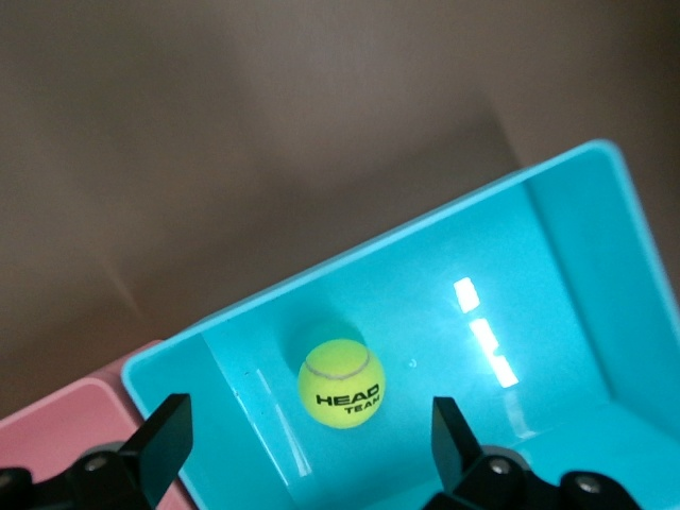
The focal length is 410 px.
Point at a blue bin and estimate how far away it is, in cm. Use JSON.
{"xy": [521, 303], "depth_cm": 33.6}
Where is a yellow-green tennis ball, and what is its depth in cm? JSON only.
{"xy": [341, 379], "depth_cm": 27.9}
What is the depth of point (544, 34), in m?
0.303
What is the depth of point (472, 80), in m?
0.309
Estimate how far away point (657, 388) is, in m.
0.295
